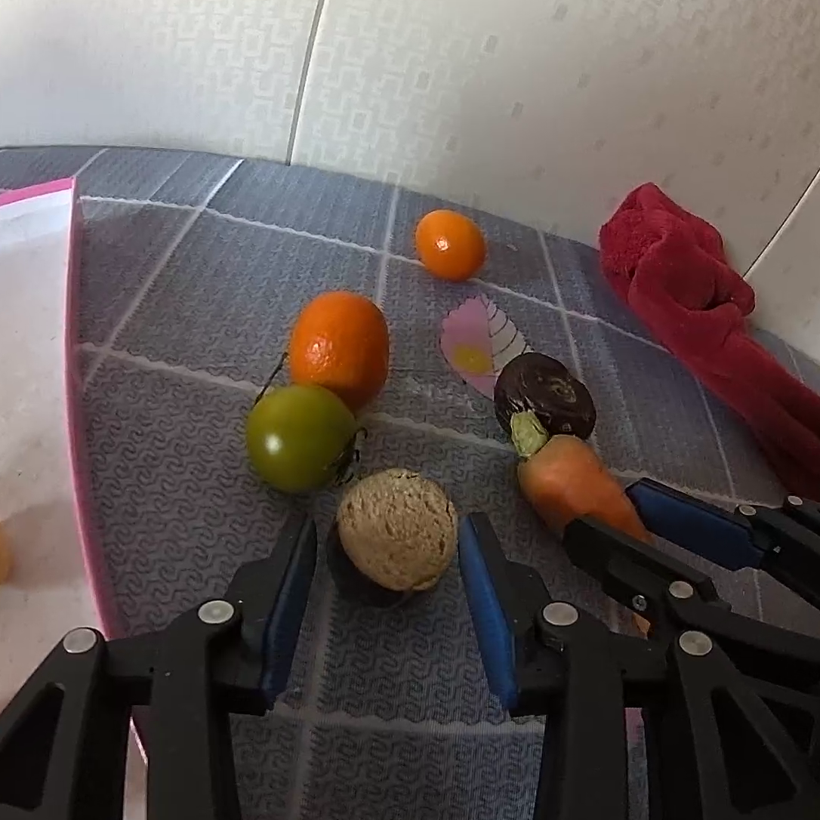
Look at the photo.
Q1. How far away does the green tomato sit from the point where this was shot?
(a) 18.6 cm (b) 12.8 cm (c) 8.9 cm (d) 6.1 cm
A1. b

Q2. Edge to edge, how wide is the green tomato?
(a) 0.8 cm (b) 3.3 cm (c) 1.6 cm
A2. b

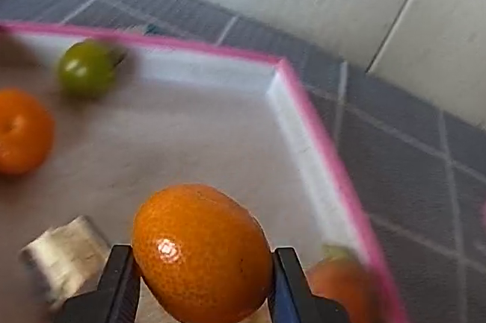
Q3. How far away does the pink-rimmed tray sit from the point where this was shot?
(a) 25.1 cm (b) 10.6 cm (c) 16.3 cm (d) 6.9 cm
A3. a

Q4. Edge to edge, how wide is the green fruit?
(a) 2.0 cm (b) 3.3 cm (c) 5.6 cm
A4. b

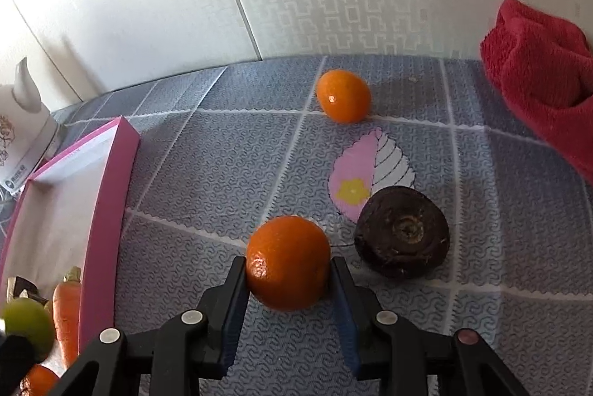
Q5. How far away does the dark round root vegetable sit from the point where this was shot?
(a) 10.8 cm (b) 23.3 cm
A5. a

Q6. Edge to edge, how wide is the orange?
(a) 6.5 cm (b) 3.5 cm (c) 12.1 cm (d) 1.9 cm
A6. b

